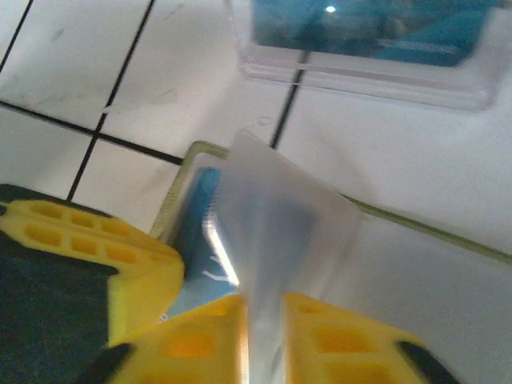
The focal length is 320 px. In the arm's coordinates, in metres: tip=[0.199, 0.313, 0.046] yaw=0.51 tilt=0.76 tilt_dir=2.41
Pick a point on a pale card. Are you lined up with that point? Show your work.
Pale card: at (281, 224)
Going straight down, the gripper lands at: (282, 304)
Gap right in the image ≈ 0.001 m
Gap up in the image ≈ 0.029 m
Image right, in the arm's axes = (cos(yaw), sin(yaw)) = (cos(0.51), sin(0.51)) = (0.873, 0.488)
Image up, in the arm's axes = (-sin(yaw), cos(yaw)) = (-0.488, 0.873)
Move = gap right × image right + gap up × image up = 0.001 × (0.873, 0.488) + 0.029 × (-0.488, 0.873) = (-0.013, 0.026) m
Target = tip + move = (0.199, 0.313) + (-0.013, 0.026) = (0.186, 0.339) m
Distance to move = √((-0.013)² + 0.026²) = 0.029 m
Lined up (within 0.02 m)? 0.029 ≥ 0.02, so no
